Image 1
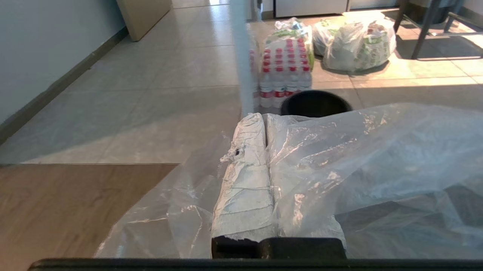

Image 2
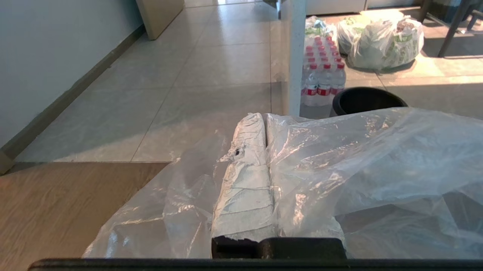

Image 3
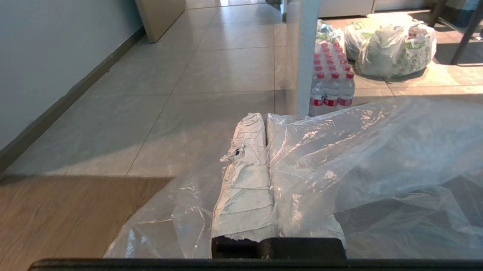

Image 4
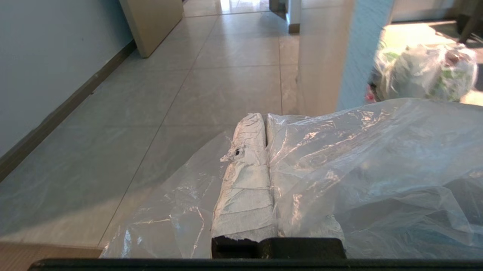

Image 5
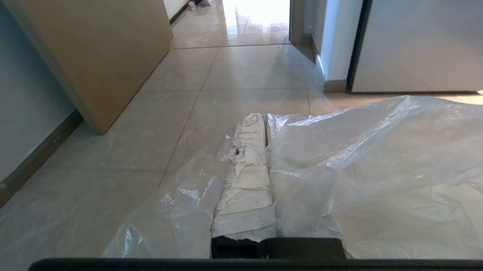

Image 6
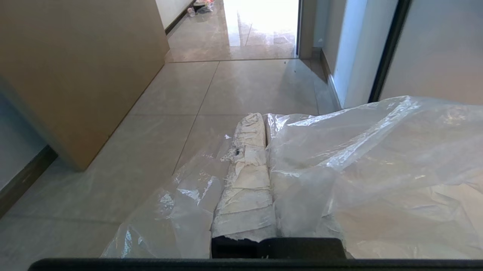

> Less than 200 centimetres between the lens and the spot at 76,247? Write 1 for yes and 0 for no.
1
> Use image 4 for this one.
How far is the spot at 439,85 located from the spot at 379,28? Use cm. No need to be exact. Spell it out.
one hundred one centimetres
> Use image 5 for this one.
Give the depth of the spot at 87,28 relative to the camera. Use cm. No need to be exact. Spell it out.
one hundred ten centimetres
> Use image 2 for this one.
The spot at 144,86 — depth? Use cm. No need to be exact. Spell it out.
one hundred fifty-five centimetres
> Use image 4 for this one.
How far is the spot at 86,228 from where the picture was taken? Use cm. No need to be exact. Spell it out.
eighty-four centimetres
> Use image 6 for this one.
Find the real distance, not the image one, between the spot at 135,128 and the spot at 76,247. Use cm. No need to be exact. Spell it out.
fifty-nine centimetres
